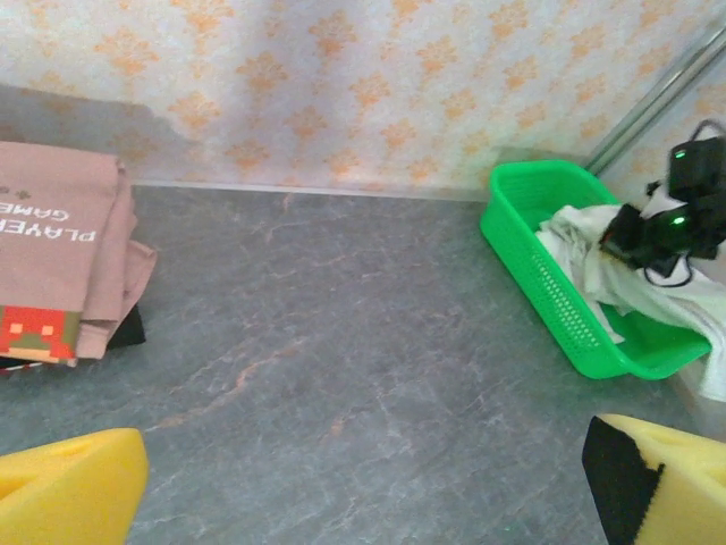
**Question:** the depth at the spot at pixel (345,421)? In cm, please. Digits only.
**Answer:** 48.1

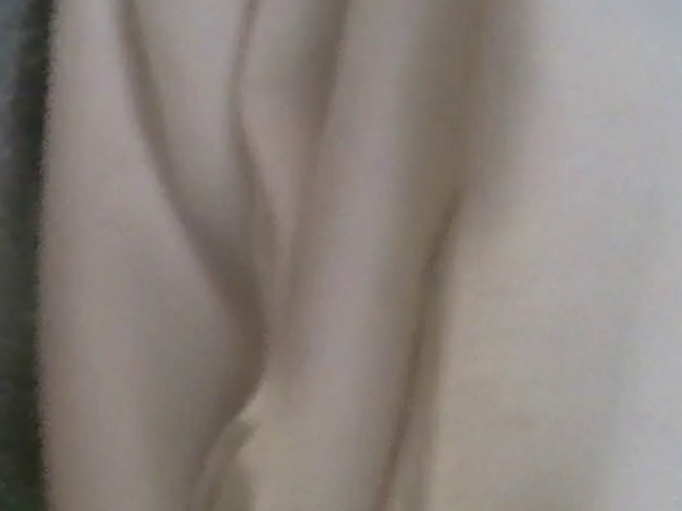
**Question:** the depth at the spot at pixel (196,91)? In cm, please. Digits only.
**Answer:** 9.0

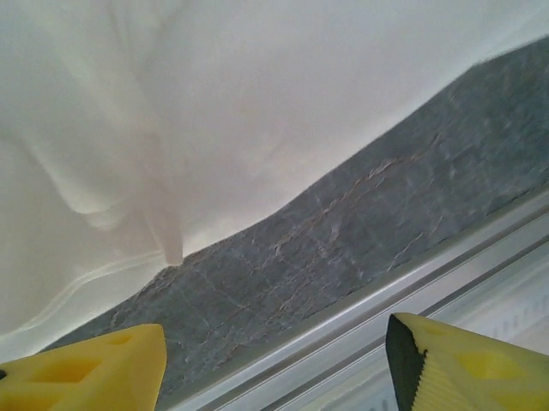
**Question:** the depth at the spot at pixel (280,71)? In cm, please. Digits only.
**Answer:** 13.4

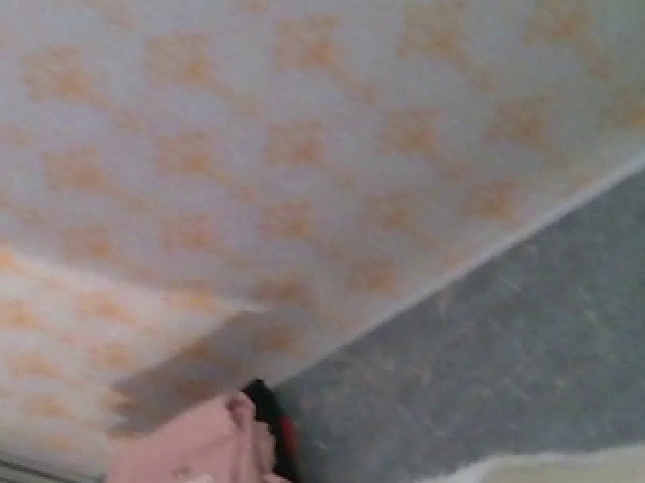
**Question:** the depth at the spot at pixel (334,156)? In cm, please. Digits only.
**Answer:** 67.1

